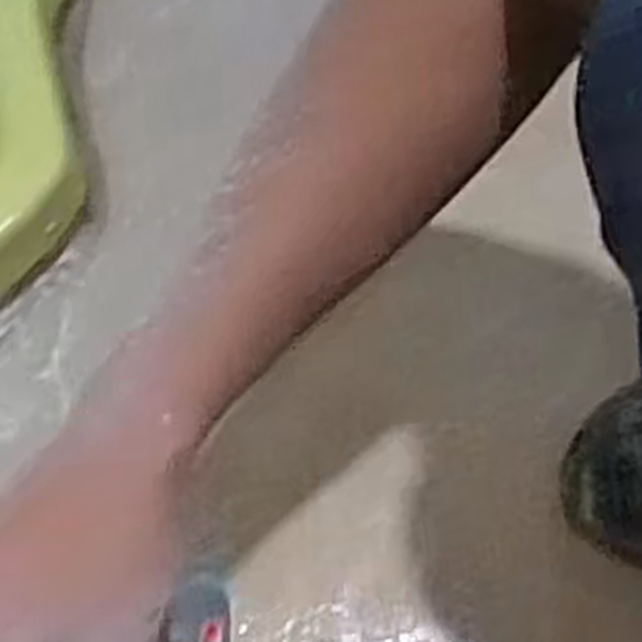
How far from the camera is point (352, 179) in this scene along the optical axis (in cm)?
41.6

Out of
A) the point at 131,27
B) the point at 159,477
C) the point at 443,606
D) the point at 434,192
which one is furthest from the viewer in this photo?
the point at 131,27

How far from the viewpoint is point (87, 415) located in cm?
42.1

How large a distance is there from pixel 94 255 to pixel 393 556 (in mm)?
227

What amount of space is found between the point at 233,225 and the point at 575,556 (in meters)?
0.327

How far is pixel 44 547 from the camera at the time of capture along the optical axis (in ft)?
1.331

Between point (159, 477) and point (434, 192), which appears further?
point (434, 192)

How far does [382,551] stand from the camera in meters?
0.644

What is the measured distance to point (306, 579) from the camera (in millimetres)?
636

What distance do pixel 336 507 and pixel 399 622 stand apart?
0.220 ft

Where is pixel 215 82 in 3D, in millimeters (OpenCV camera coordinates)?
(-62, -141, 696)

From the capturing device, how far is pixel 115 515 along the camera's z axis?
40.4 centimetres

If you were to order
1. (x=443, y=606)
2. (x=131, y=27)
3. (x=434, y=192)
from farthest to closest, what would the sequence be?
(x=131, y=27) > (x=443, y=606) > (x=434, y=192)

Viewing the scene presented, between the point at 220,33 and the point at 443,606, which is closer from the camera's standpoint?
the point at 443,606

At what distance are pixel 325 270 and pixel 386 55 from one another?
7.9 centimetres

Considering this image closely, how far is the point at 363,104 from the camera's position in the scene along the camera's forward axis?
0.409 m

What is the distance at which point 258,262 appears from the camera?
16.30 inches

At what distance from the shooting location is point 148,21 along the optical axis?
716 millimetres

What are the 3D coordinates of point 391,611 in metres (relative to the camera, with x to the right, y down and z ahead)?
(0.036, 0.150, 0.633)

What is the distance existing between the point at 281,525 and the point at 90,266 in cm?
17.4

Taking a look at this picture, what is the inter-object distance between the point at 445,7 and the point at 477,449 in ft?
1.084

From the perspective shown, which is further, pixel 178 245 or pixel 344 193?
pixel 178 245

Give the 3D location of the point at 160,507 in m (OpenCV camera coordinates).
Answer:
(-0.054, 0.063, 0.403)
